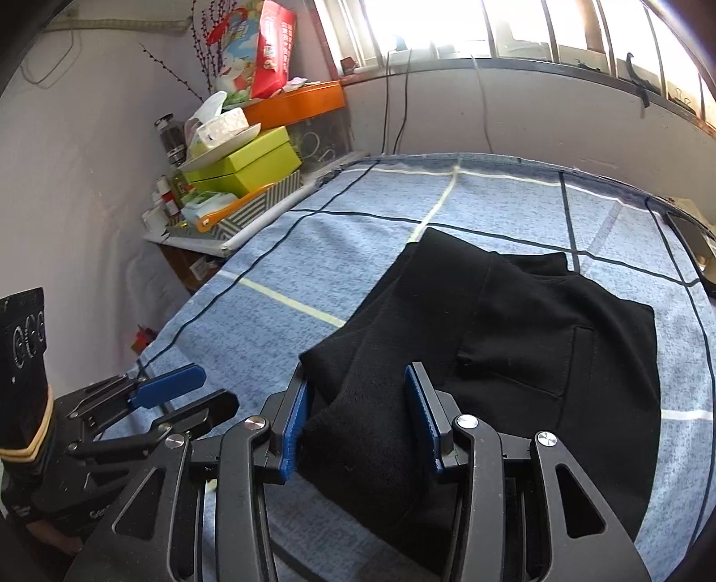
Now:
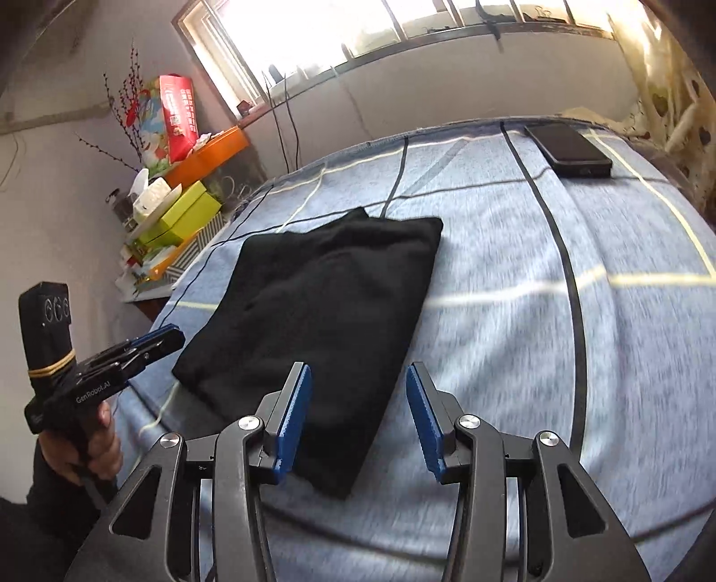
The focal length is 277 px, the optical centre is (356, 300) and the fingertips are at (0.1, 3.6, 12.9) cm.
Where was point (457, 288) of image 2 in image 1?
[663, 401]
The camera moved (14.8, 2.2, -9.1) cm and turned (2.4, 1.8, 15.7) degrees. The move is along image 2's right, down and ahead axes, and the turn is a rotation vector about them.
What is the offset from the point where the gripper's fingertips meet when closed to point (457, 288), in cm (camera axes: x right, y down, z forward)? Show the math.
Same point in image 1: (663, 401)
Lens distortion: too large to triangulate
Depth by eye ≈ 18.0 cm
Right of the camera ≈ 6.9 cm
Down from the camera ≈ -0.8 cm
From the fingertips = (right, down, depth) - fingertips = (6.9, -0.8, 18.0) - (0.1, 3.6, 12.9) = (6.8, -4.4, 5.1) cm
Between the fingers? no
